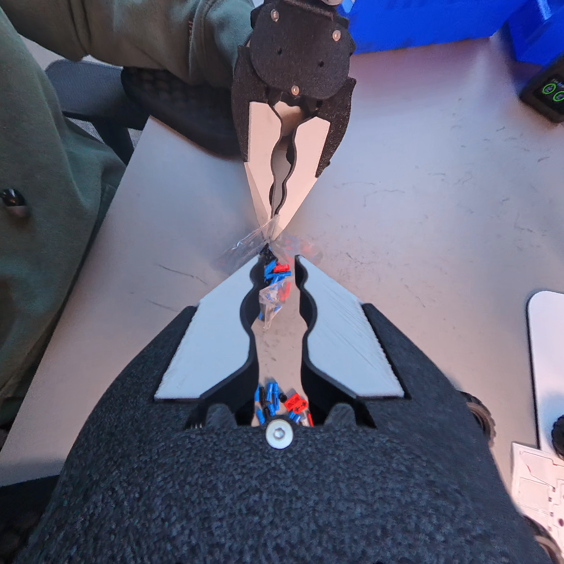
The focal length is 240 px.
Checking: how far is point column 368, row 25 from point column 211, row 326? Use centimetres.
around 42.8 cm
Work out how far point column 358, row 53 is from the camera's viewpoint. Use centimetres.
around 34.0 cm
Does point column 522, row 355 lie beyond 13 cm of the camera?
yep
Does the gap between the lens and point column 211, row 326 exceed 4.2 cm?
yep
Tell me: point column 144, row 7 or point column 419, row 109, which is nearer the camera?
point column 144, row 7
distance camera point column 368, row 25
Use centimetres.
around 30.2 cm
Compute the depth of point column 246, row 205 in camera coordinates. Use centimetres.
around 26.9 cm
